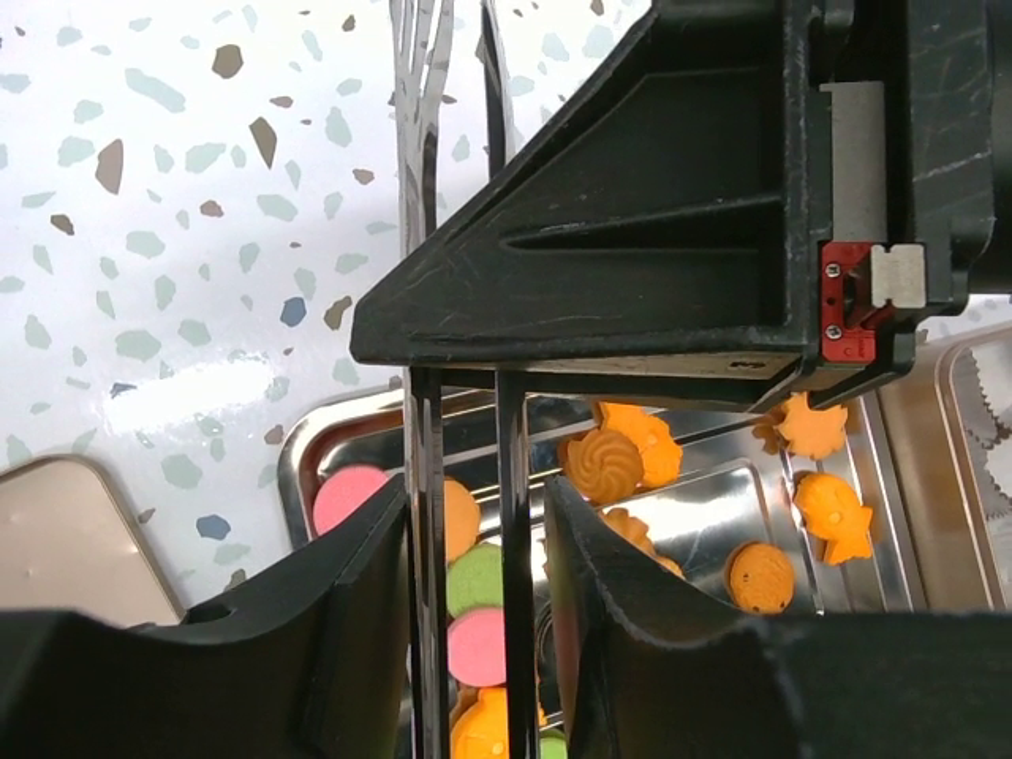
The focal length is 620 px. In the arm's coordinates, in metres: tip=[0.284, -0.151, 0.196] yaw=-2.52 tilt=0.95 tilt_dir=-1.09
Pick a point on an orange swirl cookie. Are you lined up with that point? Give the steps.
Orange swirl cookie: at (603, 465)
Going straight down, the gripper lands at: (482, 486)
Offset right in the picture ~ 0.088 m
Offset up in the picture ~ 0.000 m
Picture right, in the arm's axes = (cos(yaw), sin(yaw)) = (cos(-2.52), sin(-2.52)) = (-0.813, -0.582)
Picture up, in the arm's axes = (-sin(yaw), cos(yaw)) = (0.582, -0.813)
Move = offset right * picture right + offset up * picture up = 0.088 * (-0.813, -0.582) + 0.000 * (0.582, -0.813) = (-0.072, -0.051) m
New position = tip + move = (0.284, -0.151) + (-0.072, -0.051) = (0.212, -0.202) m
Distance to move = sqrt((-0.072)**2 + (-0.051)**2) = 0.088 m
Lined up (within 0.02 m)? 0.088 >= 0.02, so no
